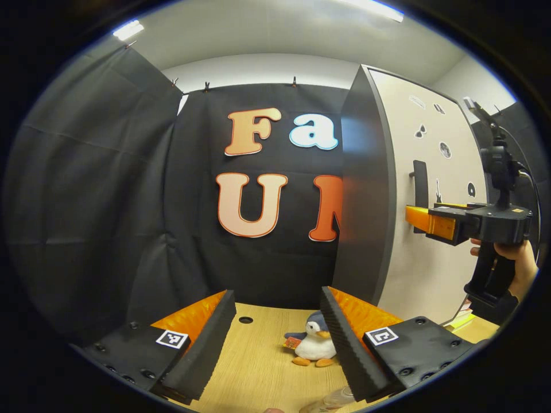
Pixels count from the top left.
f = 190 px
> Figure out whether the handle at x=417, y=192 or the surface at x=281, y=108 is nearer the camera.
The handle at x=417, y=192
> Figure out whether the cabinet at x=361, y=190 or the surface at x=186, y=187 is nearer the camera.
The cabinet at x=361, y=190
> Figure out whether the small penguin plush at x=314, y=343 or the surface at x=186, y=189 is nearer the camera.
The small penguin plush at x=314, y=343
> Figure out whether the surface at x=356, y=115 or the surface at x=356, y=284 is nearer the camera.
The surface at x=356, y=284
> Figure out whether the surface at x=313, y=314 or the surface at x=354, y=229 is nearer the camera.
The surface at x=313, y=314
